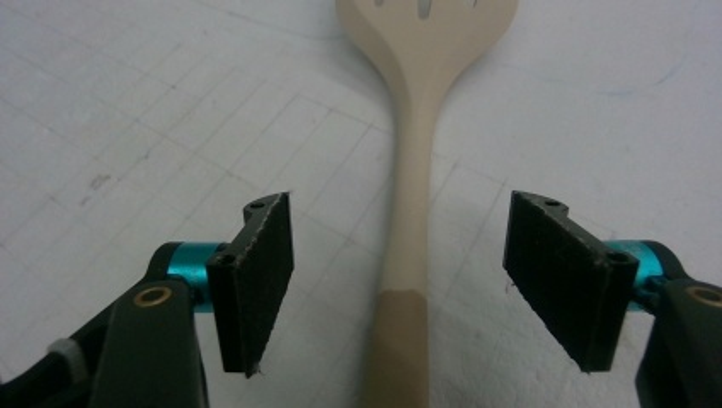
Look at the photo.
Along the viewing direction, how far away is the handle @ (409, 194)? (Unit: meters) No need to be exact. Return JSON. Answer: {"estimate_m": 0.13}
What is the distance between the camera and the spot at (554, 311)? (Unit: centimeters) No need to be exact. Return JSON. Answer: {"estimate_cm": 8}
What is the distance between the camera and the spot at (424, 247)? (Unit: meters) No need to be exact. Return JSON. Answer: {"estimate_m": 0.13}
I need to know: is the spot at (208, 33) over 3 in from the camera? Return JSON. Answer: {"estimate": true}
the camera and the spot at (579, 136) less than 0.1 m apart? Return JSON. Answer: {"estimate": false}
